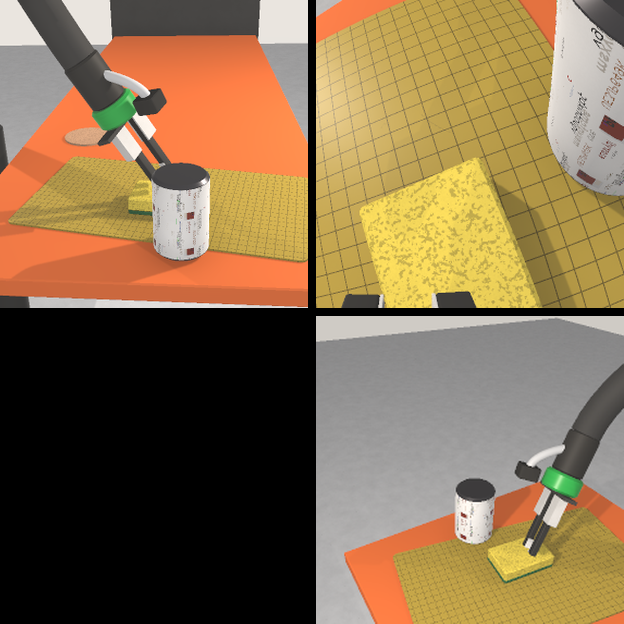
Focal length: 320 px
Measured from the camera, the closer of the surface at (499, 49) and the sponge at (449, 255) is the sponge at (449, 255).
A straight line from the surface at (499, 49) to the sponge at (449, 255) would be 13.6 cm long.
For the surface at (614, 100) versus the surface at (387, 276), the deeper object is the surface at (387, 276).
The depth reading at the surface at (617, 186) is 14.0 cm.
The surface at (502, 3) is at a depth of 22.0 cm.
